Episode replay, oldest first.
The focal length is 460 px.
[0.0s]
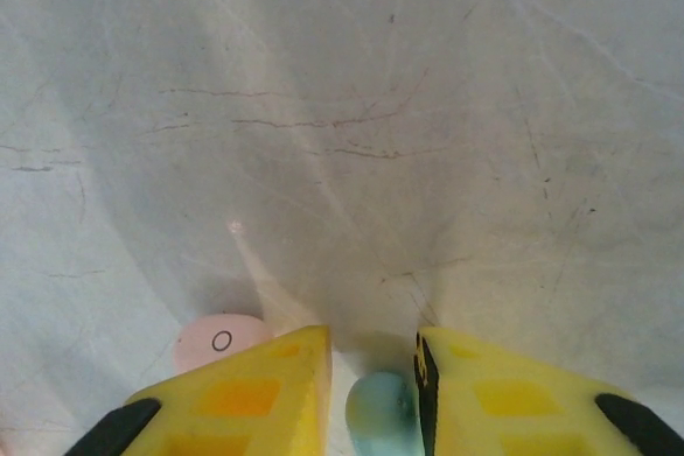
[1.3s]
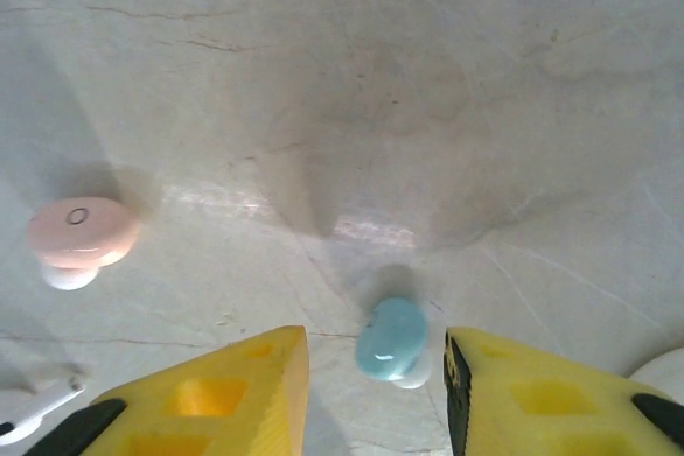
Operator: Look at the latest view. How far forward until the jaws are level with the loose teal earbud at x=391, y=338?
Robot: 14 mm.
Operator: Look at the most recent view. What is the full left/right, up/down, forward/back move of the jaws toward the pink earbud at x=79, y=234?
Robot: Left by 64 mm, then up by 18 mm, then forward by 15 mm.
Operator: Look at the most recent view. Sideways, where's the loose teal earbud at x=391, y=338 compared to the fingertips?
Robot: Right by 4 mm.
